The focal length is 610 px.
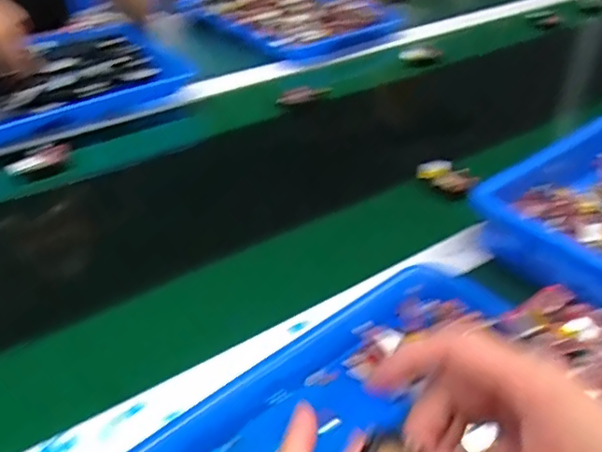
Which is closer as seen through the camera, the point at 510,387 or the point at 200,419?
the point at 510,387

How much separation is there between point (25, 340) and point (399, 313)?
2.433 feet

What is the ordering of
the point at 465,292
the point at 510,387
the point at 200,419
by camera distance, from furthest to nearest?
the point at 465,292 > the point at 200,419 > the point at 510,387

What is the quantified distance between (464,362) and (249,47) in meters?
0.76

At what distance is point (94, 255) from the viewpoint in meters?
0.97

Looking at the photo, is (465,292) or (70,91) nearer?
(465,292)

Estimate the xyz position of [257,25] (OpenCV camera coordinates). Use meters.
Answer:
(-0.068, -0.311, 0.952)

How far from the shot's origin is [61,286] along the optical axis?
0.98 meters

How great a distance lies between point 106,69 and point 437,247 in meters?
0.48

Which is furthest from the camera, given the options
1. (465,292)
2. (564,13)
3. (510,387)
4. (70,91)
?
(564,13)

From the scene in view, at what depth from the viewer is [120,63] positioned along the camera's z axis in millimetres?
784

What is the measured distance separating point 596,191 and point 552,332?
23.6 centimetres

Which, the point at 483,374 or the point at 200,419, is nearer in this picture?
the point at 483,374

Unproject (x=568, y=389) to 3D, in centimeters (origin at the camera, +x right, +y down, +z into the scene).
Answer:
(11.3, 6.9, 25.3)

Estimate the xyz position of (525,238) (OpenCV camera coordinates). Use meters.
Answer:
(0.180, 0.010, 0.487)

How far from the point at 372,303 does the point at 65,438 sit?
0.23 m

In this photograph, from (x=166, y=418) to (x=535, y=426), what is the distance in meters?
0.25

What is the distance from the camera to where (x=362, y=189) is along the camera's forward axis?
126.8 cm

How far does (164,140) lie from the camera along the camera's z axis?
0.77 metres

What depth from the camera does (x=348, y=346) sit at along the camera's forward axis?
1.431ft

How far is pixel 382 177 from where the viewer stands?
1242 mm

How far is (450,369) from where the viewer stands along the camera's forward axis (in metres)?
0.27

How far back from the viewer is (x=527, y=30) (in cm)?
102.1
